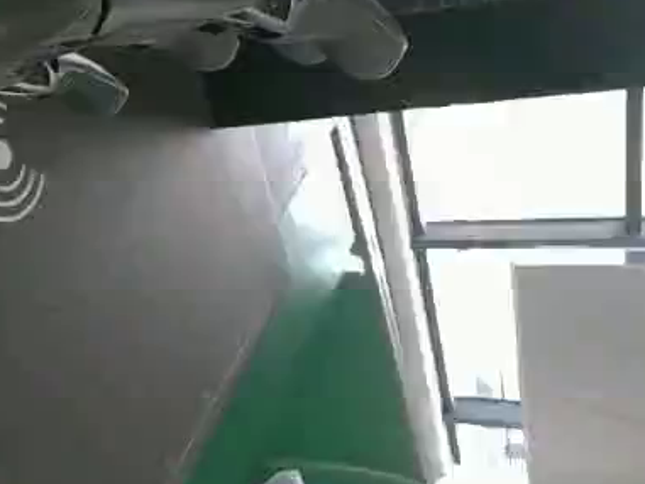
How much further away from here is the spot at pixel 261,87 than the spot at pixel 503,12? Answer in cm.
6.3
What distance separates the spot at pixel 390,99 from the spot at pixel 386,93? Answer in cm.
0.3
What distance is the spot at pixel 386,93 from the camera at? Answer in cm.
38.9
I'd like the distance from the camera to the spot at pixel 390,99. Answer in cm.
39.0
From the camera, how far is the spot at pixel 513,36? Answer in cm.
35.5
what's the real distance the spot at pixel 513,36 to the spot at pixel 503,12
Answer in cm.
1.2
